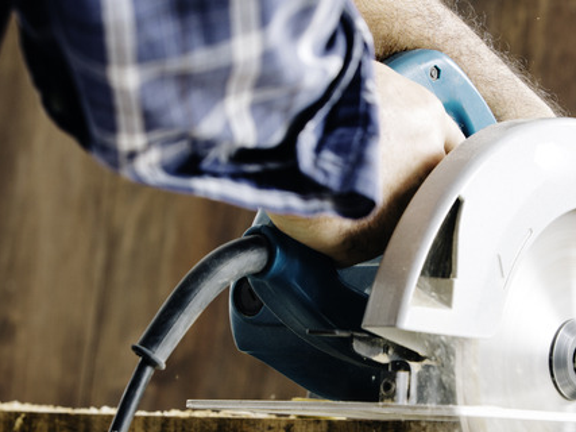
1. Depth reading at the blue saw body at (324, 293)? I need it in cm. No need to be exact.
Estimated at 78cm.
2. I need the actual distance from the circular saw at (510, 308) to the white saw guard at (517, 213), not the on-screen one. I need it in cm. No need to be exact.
About 5cm, straight-line.
